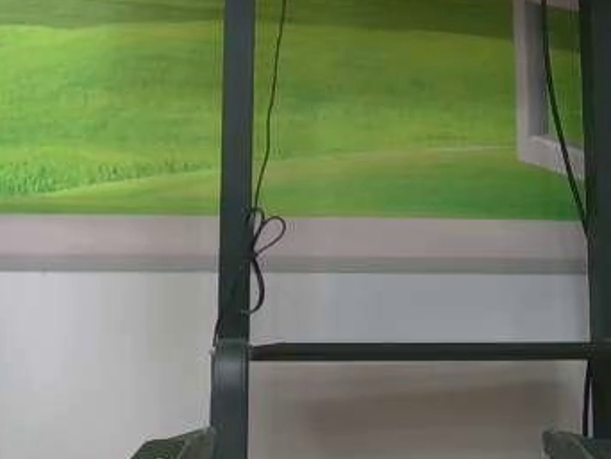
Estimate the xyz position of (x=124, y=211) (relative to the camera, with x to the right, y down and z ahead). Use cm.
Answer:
(-26.4, -2.4, 104.2)

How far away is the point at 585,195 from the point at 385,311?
13.10 inches

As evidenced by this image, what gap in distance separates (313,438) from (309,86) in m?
0.53

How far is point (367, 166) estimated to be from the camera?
106.4 centimetres

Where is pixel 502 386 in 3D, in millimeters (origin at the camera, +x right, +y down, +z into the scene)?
(296, 236, 1018)

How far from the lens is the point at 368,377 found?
3.304ft

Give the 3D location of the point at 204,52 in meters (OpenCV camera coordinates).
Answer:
(-0.151, -0.265, 1.084)

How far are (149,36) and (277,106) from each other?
0.718 feet

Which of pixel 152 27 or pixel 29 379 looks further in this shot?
pixel 152 27

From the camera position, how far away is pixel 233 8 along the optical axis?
94.6 centimetres

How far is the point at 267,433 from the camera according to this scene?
1.00 metres

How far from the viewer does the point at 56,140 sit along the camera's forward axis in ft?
3.46

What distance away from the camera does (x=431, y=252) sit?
1.05 meters

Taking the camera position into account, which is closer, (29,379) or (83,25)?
(29,379)

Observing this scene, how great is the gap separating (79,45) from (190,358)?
1.620 feet

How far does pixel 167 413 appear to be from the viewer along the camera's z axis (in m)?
1.00

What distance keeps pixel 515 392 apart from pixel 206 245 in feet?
1.67

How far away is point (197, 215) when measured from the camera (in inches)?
41.15

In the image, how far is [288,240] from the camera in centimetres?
104.4

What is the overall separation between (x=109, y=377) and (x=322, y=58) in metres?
0.57
